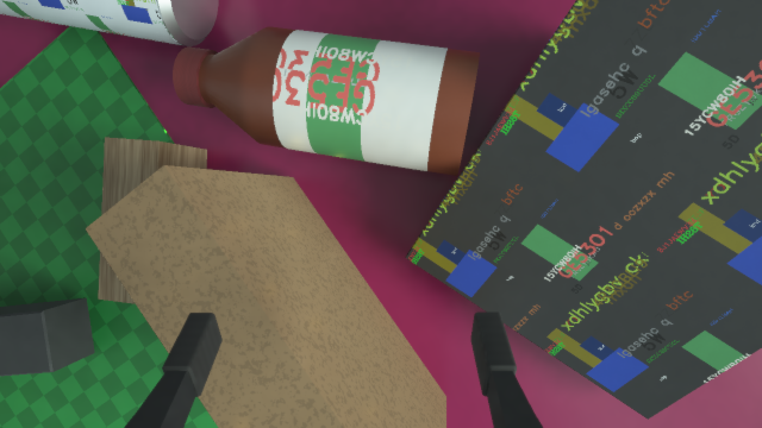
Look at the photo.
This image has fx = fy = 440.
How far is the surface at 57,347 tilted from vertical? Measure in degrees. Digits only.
0
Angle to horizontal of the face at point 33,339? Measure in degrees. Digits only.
0
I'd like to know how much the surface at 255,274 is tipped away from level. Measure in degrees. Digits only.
90
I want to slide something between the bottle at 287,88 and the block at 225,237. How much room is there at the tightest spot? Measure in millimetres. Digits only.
15
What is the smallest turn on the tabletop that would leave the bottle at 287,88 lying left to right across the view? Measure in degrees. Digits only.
10
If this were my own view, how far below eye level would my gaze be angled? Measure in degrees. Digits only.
81
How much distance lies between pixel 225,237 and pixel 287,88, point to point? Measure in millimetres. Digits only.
83
